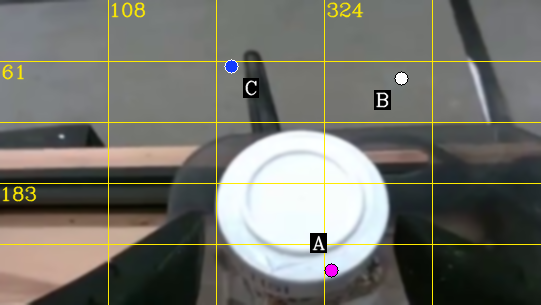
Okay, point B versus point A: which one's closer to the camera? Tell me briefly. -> point A
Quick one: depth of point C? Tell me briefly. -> Its depth is about 59.7 inches.
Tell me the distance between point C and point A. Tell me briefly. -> Somewhere around 57.8 inches.
